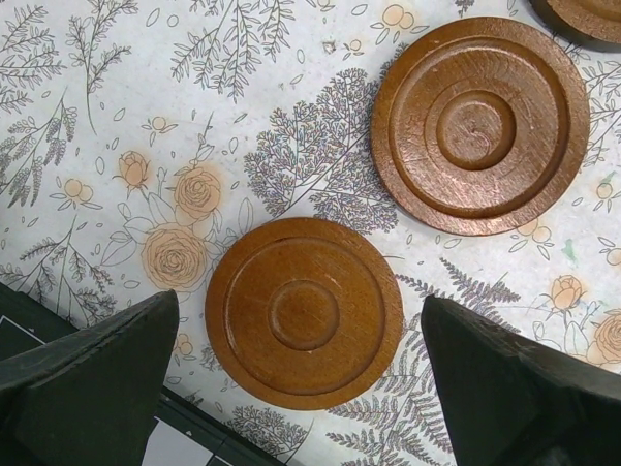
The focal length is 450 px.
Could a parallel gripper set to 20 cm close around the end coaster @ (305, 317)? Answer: yep
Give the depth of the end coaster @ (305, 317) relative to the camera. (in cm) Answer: 25
